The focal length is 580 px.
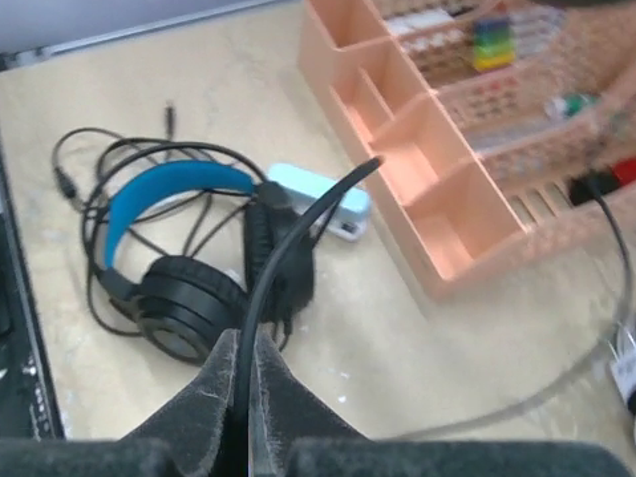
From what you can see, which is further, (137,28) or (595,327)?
(137,28)

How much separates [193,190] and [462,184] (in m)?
0.261

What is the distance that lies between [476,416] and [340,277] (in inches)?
6.78

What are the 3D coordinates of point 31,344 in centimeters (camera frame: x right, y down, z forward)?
(-25.6, 9.4, 48.3)

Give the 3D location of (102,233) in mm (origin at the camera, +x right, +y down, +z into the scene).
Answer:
(-211, -5, 546)

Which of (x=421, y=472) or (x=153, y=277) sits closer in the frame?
(x=421, y=472)

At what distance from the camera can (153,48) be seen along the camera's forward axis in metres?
0.683

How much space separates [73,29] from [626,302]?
2.277 ft

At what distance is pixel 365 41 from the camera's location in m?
0.650

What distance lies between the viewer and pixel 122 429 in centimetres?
45.9

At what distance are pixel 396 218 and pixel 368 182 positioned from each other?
0.059m

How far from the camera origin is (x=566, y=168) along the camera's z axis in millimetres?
642

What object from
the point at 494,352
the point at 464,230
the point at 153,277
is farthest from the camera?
the point at 464,230

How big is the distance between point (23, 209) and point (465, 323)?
0.445 m

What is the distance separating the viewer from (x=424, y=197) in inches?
21.99

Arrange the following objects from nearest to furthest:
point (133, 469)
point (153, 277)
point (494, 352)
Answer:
point (133, 469) → point (153, 277) → point (494, 352)

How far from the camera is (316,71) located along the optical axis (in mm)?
644

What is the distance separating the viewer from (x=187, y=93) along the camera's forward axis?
2.143 ft

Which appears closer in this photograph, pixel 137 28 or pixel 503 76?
pixel 503 76

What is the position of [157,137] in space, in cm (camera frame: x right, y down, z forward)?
(-17.5, -10.9, 61.8)

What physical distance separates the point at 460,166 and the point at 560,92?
0.218 m

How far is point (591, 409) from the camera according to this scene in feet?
1.714

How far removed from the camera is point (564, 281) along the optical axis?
1.926ft
